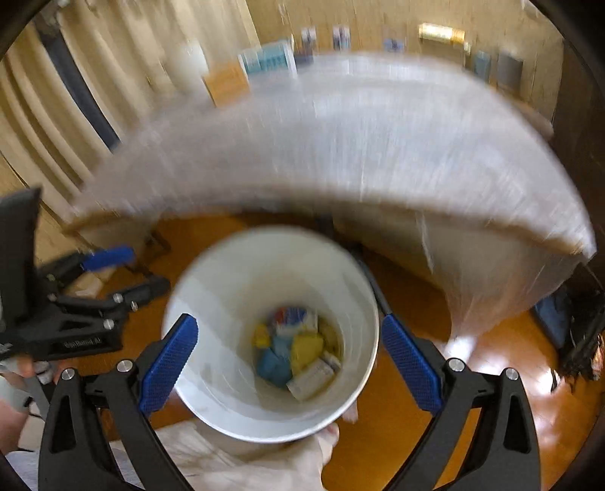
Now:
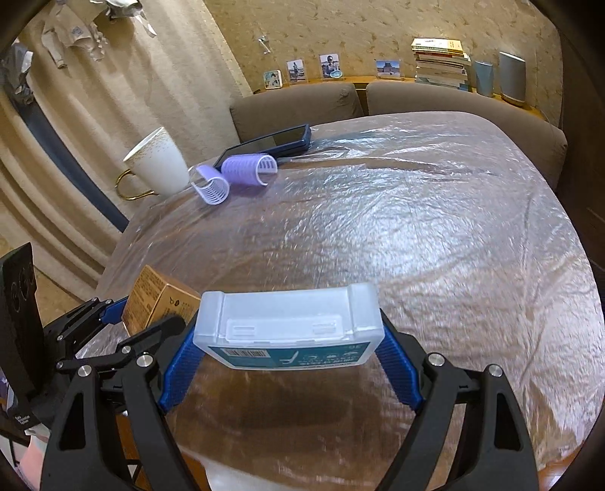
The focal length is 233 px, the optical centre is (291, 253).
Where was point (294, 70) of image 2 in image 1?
[307, 38]
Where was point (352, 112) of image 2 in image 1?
hidden
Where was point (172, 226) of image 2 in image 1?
[194, 102]
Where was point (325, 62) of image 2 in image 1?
[337, 33]
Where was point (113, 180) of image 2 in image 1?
[121, 114]
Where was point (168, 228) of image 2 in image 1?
[190, 104]
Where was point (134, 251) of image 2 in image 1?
[153, 124]
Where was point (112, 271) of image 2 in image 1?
[127, 142]
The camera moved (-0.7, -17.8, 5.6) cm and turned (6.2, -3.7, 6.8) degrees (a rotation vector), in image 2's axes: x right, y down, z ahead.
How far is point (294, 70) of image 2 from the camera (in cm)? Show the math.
Match in image 1: (307, 38)
Lens distortion: too large to triangulate
Depth by eye ≈ 113.1 cm
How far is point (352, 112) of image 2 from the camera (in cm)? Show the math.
Match in image 1: hidden, so can't triangulate
Depth by eye ≈ 96.9 cm
